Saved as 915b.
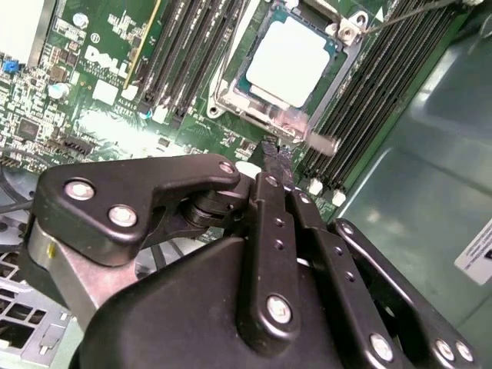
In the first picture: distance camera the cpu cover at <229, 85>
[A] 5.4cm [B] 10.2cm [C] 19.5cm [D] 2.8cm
C

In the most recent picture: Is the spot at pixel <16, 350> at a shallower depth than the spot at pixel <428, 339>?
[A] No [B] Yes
A

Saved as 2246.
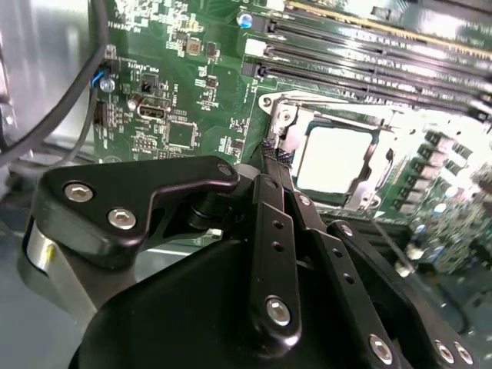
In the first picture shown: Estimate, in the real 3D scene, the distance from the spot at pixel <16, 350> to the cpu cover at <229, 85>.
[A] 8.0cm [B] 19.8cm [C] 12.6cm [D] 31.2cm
B

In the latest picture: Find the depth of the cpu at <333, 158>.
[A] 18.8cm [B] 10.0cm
A

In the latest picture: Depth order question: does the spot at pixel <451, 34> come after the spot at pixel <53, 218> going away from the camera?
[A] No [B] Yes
B

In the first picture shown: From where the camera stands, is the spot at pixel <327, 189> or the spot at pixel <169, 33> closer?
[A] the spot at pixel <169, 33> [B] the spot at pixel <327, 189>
A

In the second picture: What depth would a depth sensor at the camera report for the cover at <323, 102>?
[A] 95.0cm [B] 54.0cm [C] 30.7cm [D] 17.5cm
D

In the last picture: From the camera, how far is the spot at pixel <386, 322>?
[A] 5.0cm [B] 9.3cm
B

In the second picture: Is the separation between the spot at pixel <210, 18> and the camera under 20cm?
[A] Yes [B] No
A

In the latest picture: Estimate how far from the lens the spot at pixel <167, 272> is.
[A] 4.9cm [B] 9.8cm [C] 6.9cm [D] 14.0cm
C

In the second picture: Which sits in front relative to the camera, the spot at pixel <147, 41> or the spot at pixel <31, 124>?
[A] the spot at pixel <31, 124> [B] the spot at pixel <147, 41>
B

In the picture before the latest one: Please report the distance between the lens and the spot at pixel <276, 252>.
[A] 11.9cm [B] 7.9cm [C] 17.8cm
B

